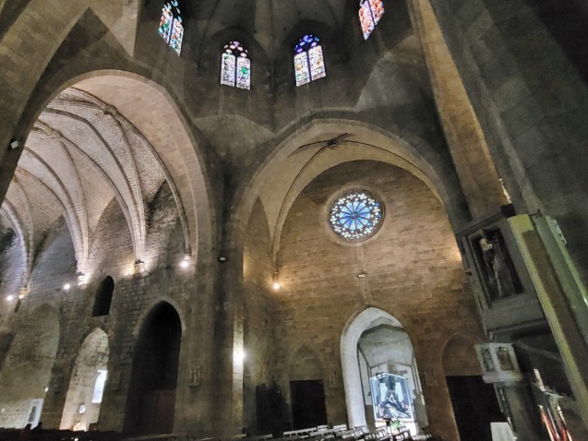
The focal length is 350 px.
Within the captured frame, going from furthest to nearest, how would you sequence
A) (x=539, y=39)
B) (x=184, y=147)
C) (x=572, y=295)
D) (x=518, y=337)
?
(x=184, y=147) → (x=518, y=337) → (x=539, y=39) → (x=572, y=295)

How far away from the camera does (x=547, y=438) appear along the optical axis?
6.32 meters

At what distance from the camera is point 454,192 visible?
8679 millimetres

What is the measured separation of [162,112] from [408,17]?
671 centimetres

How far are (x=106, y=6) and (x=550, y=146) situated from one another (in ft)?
28.4

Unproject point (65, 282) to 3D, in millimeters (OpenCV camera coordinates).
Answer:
(-9251, 2407, 13430)

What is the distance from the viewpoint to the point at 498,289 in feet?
14.7

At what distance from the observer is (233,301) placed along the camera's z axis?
10.1 metres

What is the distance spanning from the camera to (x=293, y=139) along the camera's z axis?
10.9 meters

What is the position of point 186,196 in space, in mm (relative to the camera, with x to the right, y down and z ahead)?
(-3534, -827, 10930)

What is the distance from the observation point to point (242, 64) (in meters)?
11.4

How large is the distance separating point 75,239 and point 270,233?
759 cm

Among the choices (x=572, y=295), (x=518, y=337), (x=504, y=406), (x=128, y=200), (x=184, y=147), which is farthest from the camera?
(x=128, y=200)

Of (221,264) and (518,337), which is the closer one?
(518,337)

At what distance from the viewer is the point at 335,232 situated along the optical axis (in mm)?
13639

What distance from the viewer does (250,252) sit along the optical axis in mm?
12143

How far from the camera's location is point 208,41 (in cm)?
1091

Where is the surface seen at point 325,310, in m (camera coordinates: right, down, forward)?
(0.92, 2.99, 12.87)

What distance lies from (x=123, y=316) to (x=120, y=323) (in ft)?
0.71

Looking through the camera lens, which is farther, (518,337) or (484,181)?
(484,181)

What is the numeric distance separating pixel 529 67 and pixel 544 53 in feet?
0.44

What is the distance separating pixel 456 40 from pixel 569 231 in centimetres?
185

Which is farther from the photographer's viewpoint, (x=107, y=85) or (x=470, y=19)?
(x=107, y=85)
